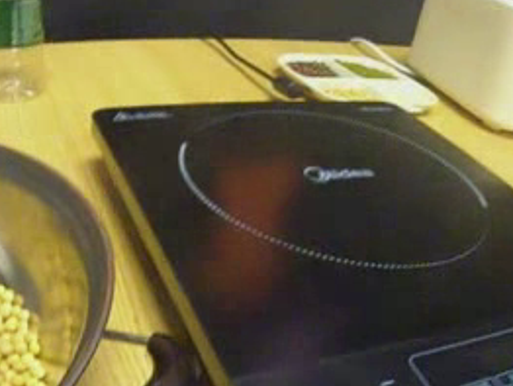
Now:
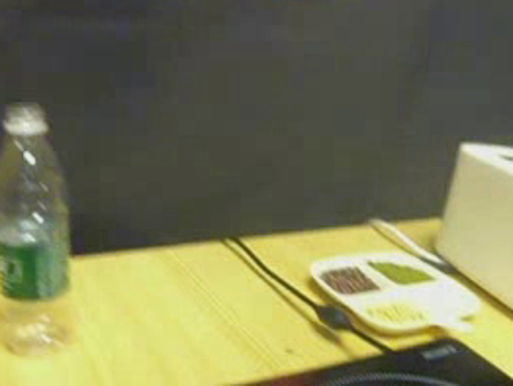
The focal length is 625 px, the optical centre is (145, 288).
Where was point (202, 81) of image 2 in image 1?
out of view
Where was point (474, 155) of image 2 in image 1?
out of view
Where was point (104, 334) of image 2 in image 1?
[73, 89]
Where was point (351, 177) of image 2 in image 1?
[336, 4]
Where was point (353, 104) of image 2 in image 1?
out of view
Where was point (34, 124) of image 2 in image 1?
out of view
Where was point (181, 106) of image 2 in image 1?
out of view
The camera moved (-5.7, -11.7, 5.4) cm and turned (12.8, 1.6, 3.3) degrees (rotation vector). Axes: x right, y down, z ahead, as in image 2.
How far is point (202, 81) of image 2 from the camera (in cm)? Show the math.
In image 1: out of view, so can't triangulate
Estimated depth ≈ 74.2 cm
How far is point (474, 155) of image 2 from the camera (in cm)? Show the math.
In image 1: out of view, so can't triangulate
Estimated depth ≈ 60.4 cm
